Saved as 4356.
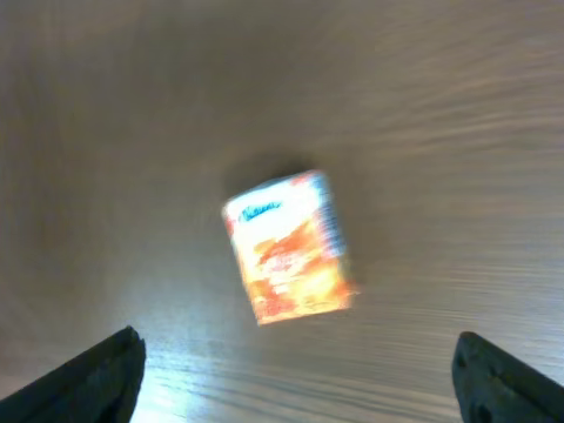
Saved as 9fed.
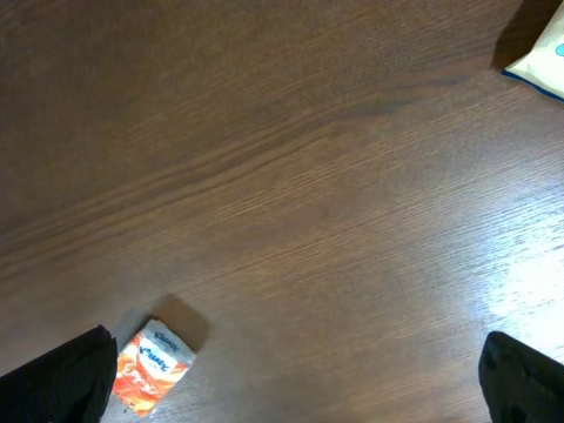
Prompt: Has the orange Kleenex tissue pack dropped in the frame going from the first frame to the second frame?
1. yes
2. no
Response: 1.

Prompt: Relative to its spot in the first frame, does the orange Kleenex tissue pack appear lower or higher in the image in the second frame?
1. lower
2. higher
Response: 1.

